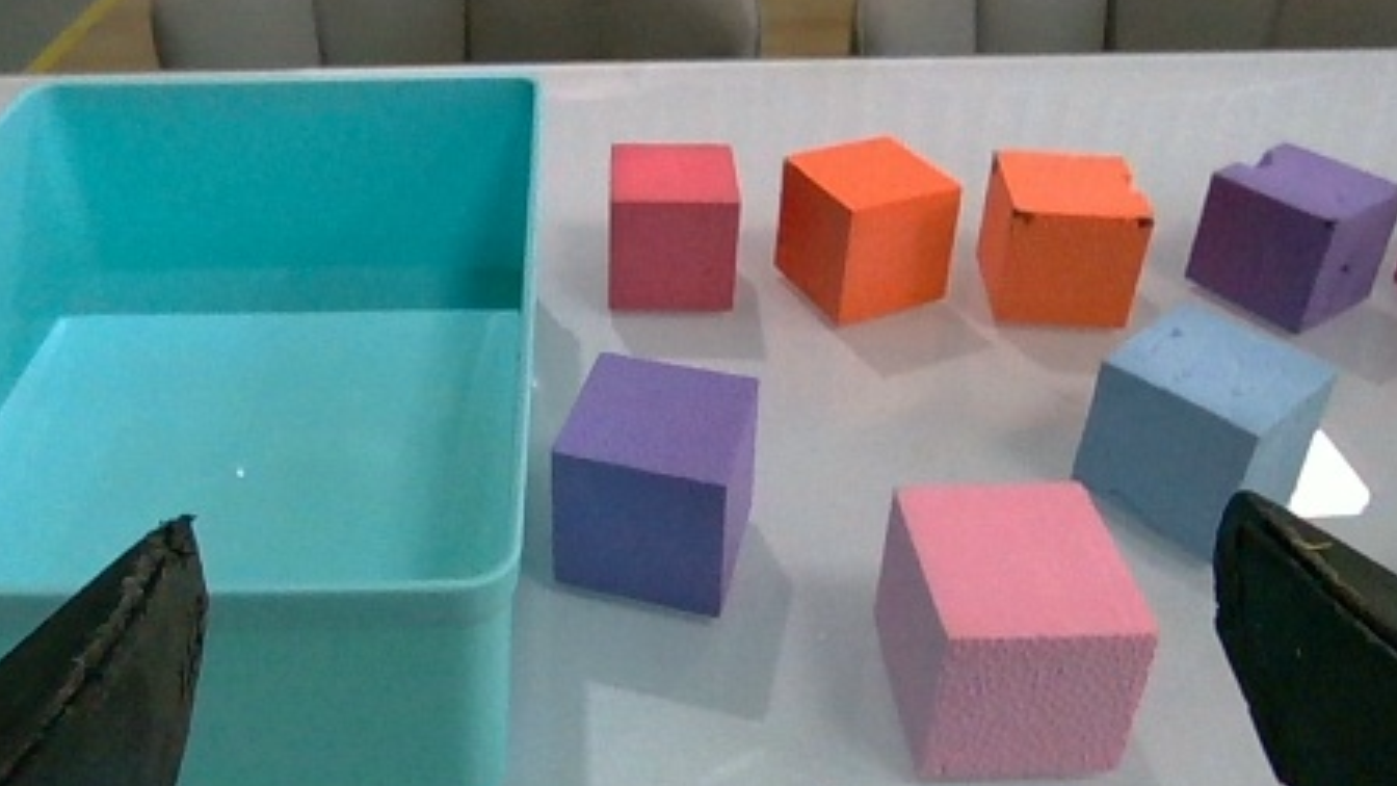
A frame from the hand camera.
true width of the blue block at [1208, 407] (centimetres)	7.7
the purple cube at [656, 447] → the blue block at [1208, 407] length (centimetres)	19.0
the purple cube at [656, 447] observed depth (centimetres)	40.1
